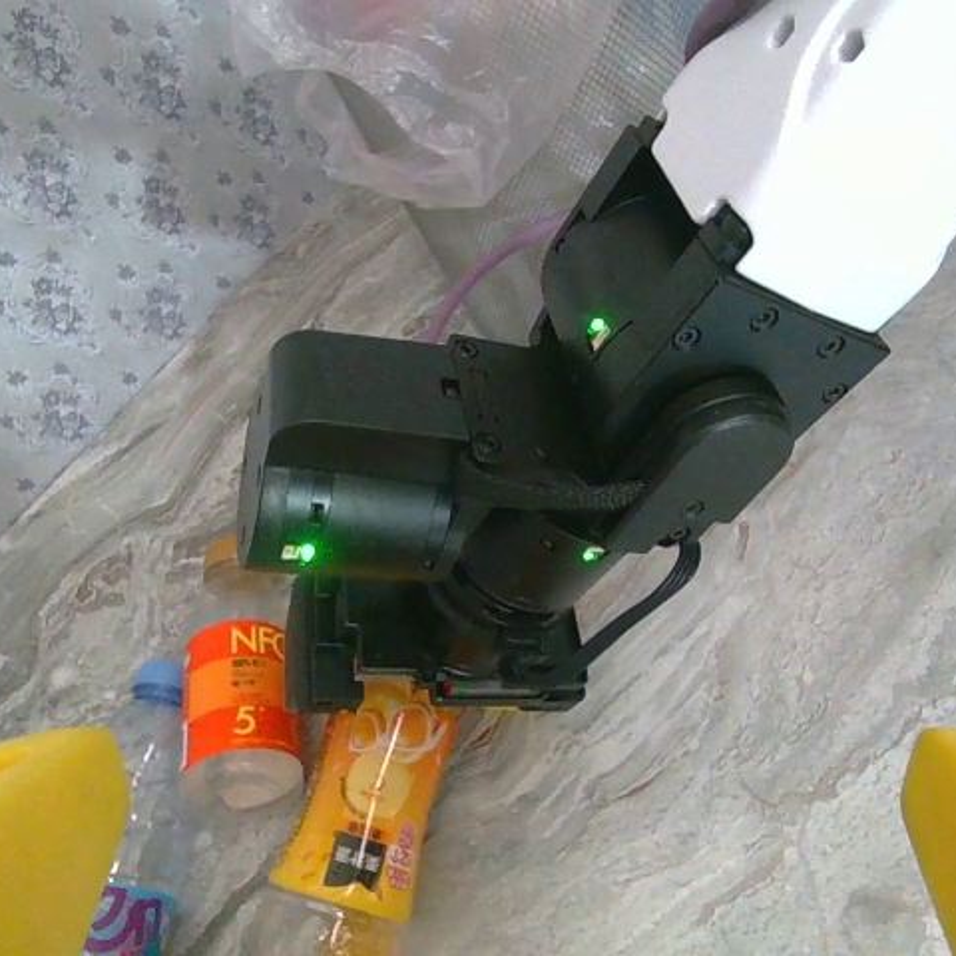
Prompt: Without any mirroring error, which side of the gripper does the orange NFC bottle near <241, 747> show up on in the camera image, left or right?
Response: Left.

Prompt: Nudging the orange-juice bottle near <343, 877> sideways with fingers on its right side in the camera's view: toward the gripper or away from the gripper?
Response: Away from the gripper.

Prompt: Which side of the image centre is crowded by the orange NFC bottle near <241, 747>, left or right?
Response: Left.

